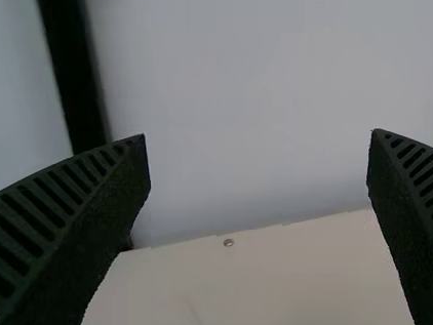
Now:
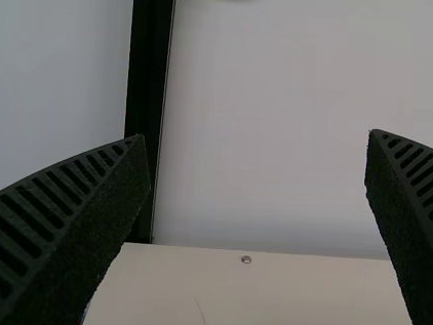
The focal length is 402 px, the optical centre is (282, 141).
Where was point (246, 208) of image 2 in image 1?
[218, 193]
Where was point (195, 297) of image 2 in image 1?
[183, 294]
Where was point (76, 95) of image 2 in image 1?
[11, 125]
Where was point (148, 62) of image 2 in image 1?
[74, 73]
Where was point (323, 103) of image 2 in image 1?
[267, 71]
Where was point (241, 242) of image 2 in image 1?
[222, 226]
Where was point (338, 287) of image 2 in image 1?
[322, 248]
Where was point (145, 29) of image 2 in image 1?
[60, 40]
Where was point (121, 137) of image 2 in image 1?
[71, 156]
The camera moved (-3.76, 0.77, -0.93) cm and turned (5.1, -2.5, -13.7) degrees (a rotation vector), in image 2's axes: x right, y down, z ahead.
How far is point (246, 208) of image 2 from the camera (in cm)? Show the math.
Same point in image 1: (218, 193)
Lens distortion: small
Without the rotation = (218, 193) rotated by (-5.1, 2.5, 13.7) degrees = (220, 214)
Disparity in x = 220 − 246 = -26 px
Pixels from centre = 220 − 282 = -62 px
Depth = (focal length × move right − pixels from centre × move ahead) ÷ disparity = (402 × (-3.76) − (-62) × (-0.93)) ÷ (-26) = (-1511.52 − 57.66) ÷ (-26) = -1569.18 ÷ (-26) = 60.4 cm
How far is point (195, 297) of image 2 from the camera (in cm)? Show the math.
Same point in image 1: (183, 294)
Lens distortion: small
Without the rotation = (183, 294) rotated by (-5.1, 2.5, 13.7) degrees = (160, 307)
Disparity in x = 160 − 195 = -35 px
Pixels from centre = 160 − 282 = -122 px
Depth = (focal length × move right − pixels from centre × move ahead) ÷ disparity = (402 × (-3.76) − (-122) × (-0.93)) ÷ (-35) = (-1511.52 − 113.46) ÷ (-35) = -1624.98 ÷ (-35) = 46.4 cm
